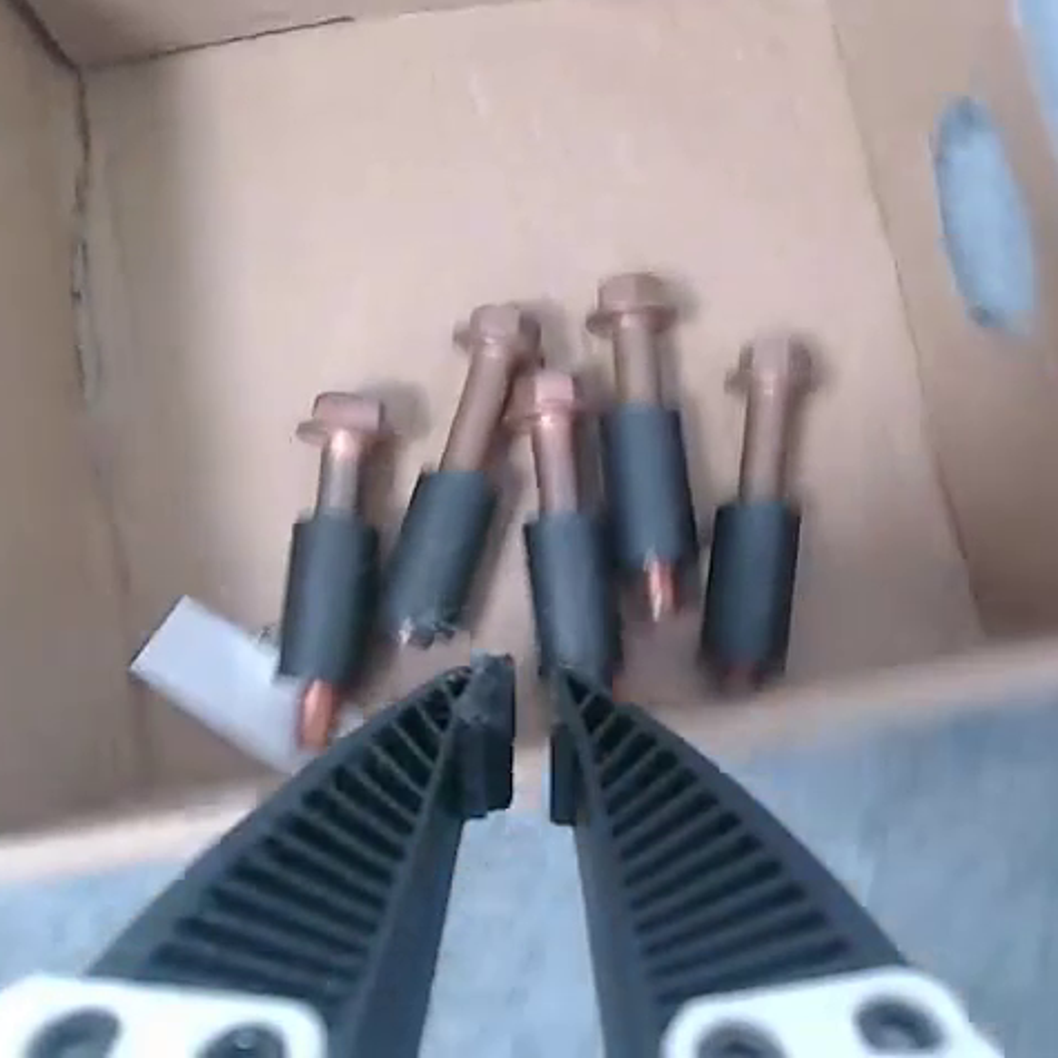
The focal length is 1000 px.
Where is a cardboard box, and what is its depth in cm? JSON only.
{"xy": [179, 221], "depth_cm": 23.6}
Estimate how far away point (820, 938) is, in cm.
8.6
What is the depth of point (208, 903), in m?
0.087
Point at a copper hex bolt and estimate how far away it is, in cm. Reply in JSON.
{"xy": [544, 410], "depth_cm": 21.6}
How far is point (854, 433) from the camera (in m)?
0.234
